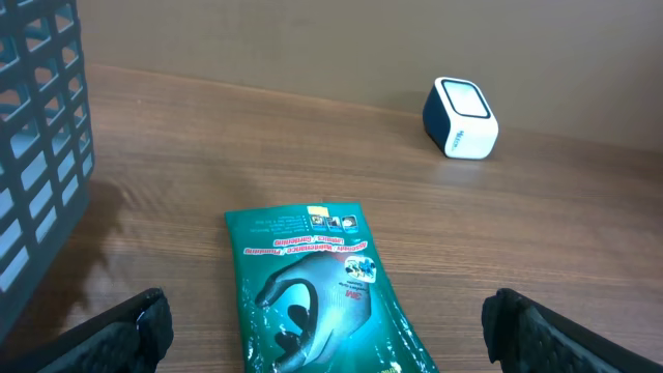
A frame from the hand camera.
The left/right gap between the gripper fingers and the green glove package at (325, 324) measures 0.5 centimetres to the left.
The depth of the green glove package at (325, 324) is 24.5 centimetres.
Distance from the claw tips to the grey plastic basket at (47, 155) is estimated at 24.3 centimetres.
